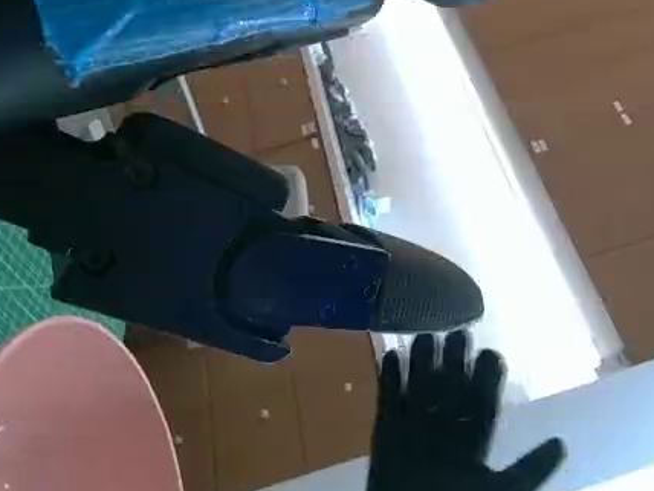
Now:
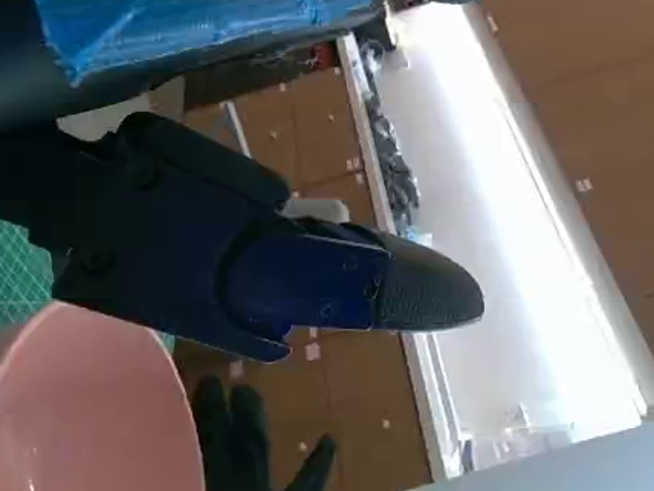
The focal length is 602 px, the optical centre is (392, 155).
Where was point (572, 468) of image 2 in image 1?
[533, 424]
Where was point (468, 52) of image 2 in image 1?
[422, 13]
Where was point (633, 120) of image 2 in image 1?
[587, 80]
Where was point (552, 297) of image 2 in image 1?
[509, 256]
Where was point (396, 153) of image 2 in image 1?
[352, 117]
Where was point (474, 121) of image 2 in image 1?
[430, 83]
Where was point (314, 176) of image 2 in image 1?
[268, 142]
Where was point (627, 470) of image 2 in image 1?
[585, 423]
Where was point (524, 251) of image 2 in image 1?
[481, 212]
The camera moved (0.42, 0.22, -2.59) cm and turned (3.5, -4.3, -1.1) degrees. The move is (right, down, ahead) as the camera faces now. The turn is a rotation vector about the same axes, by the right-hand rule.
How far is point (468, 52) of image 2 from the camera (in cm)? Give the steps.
Same point in image 1: (422, 13)
Lens distortion: small
Without the rotation = (422, 13) rotated by (-3.5, 4.3, 1.1) degrees = (469, 52)
Shift in x = 469 − 468 = 1 px, too small to triangulate
Estimated depth ≈ 326.9 cm
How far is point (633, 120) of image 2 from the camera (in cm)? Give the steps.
Same point in image 1: (587, 80)
Lens distortion: small
Without the rotation = (587, 80) rotated by (-3.5, 4.3, 1.1) degrees = (638, 120)
Shift in x = 638 − 633 = 5 px, too small to triangulate
Estimated depth ≈ 226.2 cm
